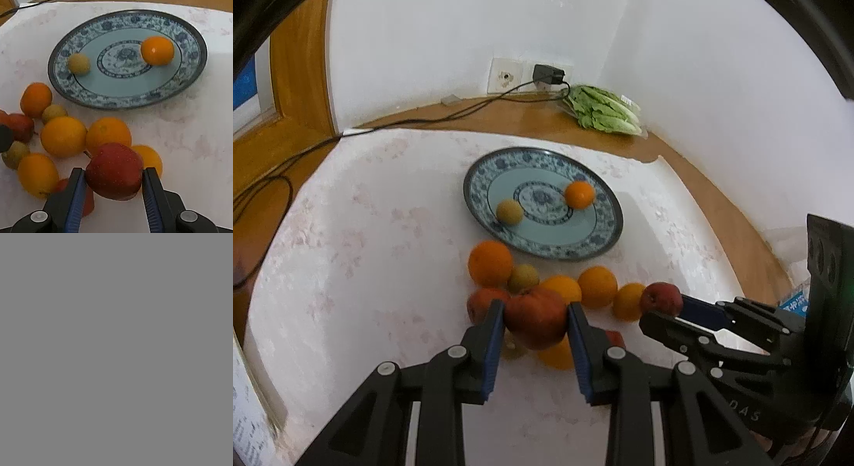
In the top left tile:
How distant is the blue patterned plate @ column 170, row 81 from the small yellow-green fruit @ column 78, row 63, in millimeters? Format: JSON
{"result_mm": 96}

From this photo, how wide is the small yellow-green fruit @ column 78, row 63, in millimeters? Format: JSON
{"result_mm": 25}

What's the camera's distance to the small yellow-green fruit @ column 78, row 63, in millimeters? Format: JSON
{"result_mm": 230}

